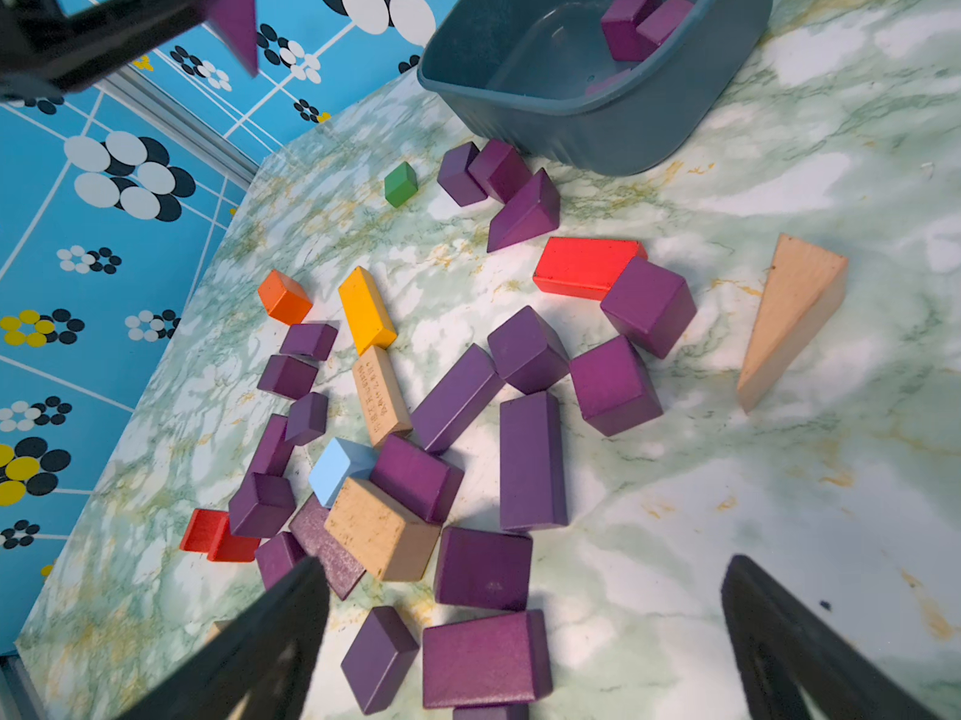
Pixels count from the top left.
If you crop this photo from the top edge downward, is the purple bar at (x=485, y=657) the last of the two to be cut away, compared with the tan block at (x=379, y=531)? yes
Which direction in the camera image, right or left, would you advise sending the gripper so it ends up farther from the tan block at (x=379, y=531)? right
